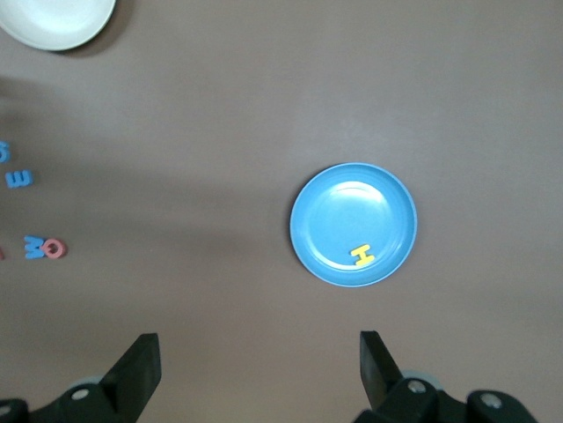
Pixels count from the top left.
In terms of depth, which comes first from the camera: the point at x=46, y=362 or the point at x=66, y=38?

point at x=66, y=38

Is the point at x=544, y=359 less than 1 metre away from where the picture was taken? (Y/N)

Y

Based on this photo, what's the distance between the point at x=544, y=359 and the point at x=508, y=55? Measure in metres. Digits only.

0.512

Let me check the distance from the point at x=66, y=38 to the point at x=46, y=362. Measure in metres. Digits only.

0.543

